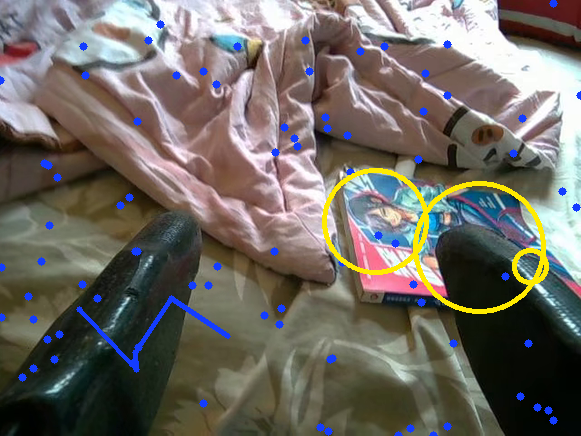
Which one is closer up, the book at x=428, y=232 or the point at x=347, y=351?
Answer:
The point at x=347, y=351.
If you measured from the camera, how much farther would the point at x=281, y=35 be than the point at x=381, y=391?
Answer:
13.8 centimeters.
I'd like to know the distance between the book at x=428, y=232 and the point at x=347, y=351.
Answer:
13.9 centimeters.
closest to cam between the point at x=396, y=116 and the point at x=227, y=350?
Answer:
The point at x=227, y=350.
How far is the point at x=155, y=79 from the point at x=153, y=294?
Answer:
31.0 centimeters.
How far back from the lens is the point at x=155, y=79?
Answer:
32.4 centimeters.
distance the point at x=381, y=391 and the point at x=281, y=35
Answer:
35.4 centimeters.
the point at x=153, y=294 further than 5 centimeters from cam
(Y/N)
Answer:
Y.
